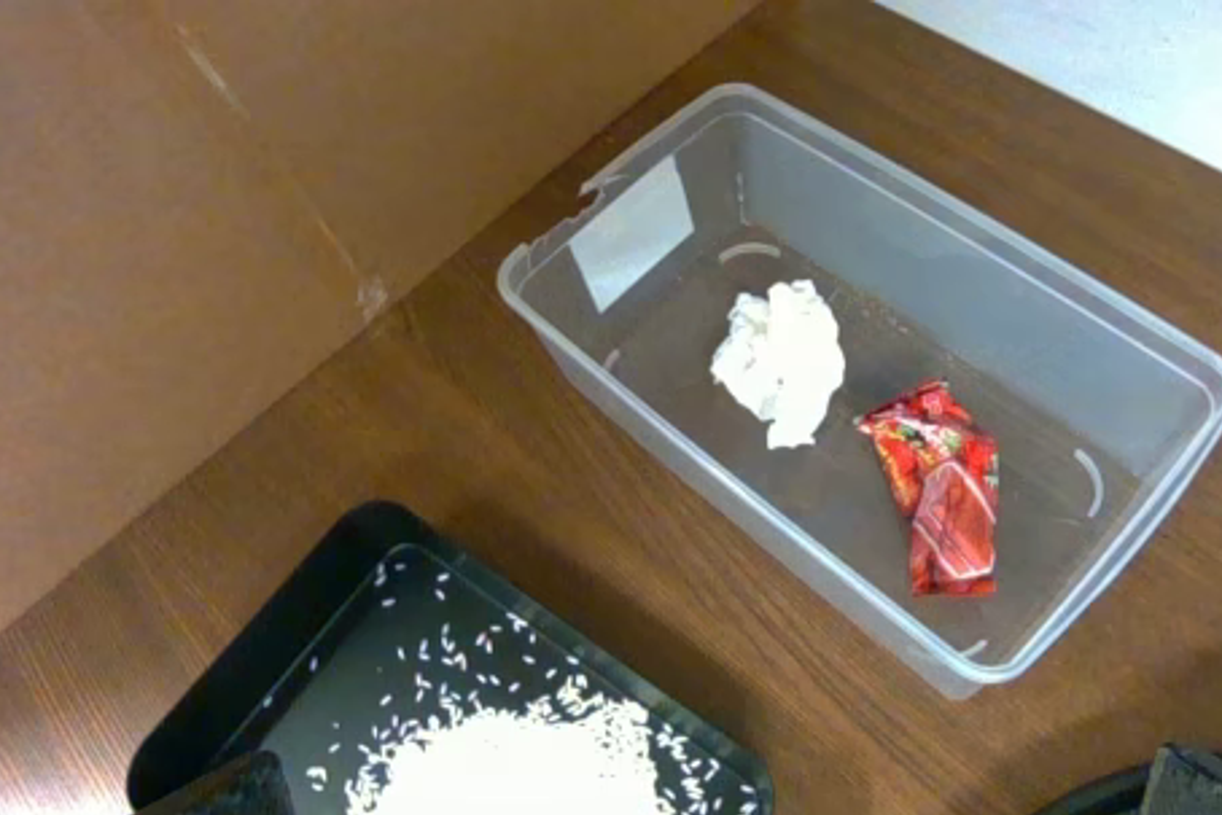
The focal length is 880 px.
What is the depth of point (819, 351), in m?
0.467
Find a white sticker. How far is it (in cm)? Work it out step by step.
Location: (644, 224)
Endpoints: (581, 279), (682, 190)
Span in pixels = √((682 − 581)² + (279 − 190)²) = 135 px
Actual span ≈ 8.0 cm
Distance = focal length × actual span / span in pixels = 880 × 8.0 / 135 = 52.1 cm
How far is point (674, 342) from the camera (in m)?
0.530
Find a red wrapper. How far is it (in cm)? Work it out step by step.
Location: (935, 453)
Endpoints: (912, 391), (979, 593)
Span in pixels = √((979 − 912)² + (593 − 391)²) = 213 px
Actual span ≈ 11.2 cm
Distance = focal length × actual span / span in pixels = 880 × 11.2 / 213 = 46.3 cm
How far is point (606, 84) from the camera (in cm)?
59.5
